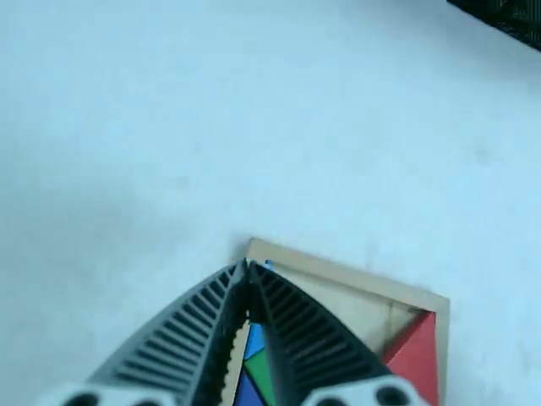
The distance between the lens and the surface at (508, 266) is 23.4 cm.
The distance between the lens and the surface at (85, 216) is 17.7 cm.
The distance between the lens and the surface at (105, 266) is 17.4 cm.
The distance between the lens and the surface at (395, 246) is 21.8 cm.
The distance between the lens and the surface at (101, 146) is 18.7 cm.
